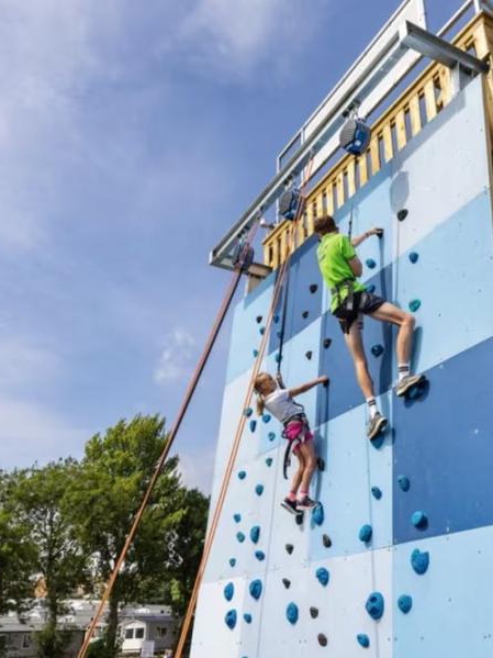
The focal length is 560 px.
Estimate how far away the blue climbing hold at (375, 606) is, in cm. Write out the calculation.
Edges: (376, 591), (376, 620)
Actual size ≈ 18.1 cm
Apparent size = 620 - 591 = 29 px
Distance from the camera = focal length × actual size / apparent size = 560 × 18.1 / 29 = 349.5 cm
